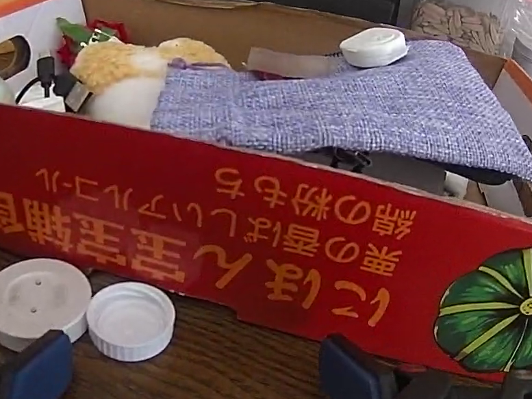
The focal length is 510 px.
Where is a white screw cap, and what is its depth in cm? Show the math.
Location: (131, 319)
Endpoints: (87, 322), (174, 322)
Span in pixels = 174 - 87 = 87 px
Real span ≈ 3.0 cm
Distance = focal length × real span / span in pixels = 510 × 3.0 / 87 = 17.6 cm
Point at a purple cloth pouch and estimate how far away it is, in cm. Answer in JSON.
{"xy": [335, 118], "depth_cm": 15.7}
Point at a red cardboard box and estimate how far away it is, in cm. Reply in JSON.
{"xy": [198, 220], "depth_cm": 15.9}
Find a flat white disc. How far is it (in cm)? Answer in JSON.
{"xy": [37, 306], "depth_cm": 17.2}
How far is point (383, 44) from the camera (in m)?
0.198
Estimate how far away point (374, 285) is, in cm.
15.3
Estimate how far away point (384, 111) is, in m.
0.161
